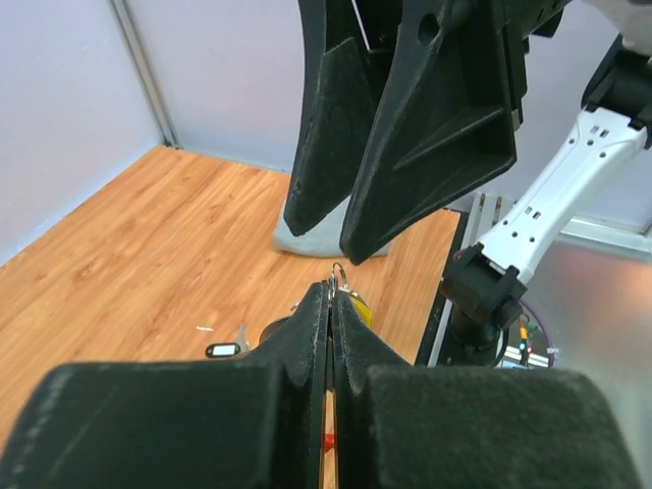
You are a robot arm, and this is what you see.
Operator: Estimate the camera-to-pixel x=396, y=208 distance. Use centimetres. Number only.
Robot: 15
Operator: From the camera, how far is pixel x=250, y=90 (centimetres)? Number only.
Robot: 79
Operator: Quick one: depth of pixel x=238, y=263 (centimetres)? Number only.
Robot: 66
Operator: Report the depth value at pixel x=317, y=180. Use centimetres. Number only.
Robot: 17
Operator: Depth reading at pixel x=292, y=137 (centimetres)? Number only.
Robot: 83
